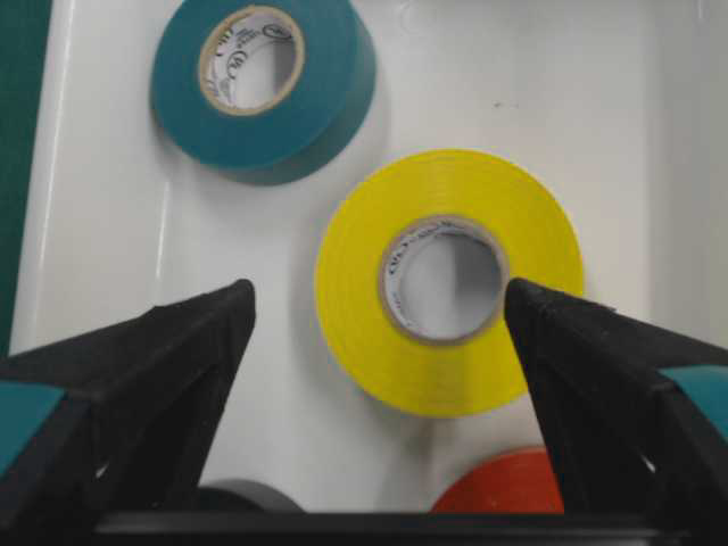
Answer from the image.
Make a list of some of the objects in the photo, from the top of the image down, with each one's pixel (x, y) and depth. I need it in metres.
1. teal tape roll: [204, 50], 0.232 m
2. white plastic tray: [617, 107], 0.207 m
3. yellow tape roll: [487, 199], 0.196 m
4. red tape roll: [523, 480], 0.183 m

